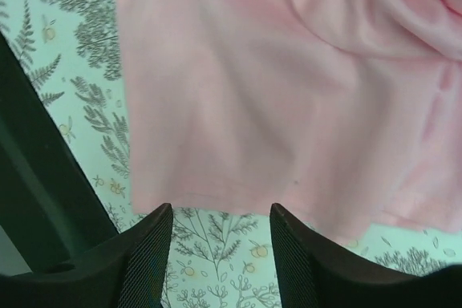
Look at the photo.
Prompt: How far should the end effector advance along its axis to be level with the pink fabric at <316, 93> in centimetres?
Response: 8.8

Prompt: Is the pink fabric at <316, 93> on the left or right of the gripper as seen in the photo?
Response: right

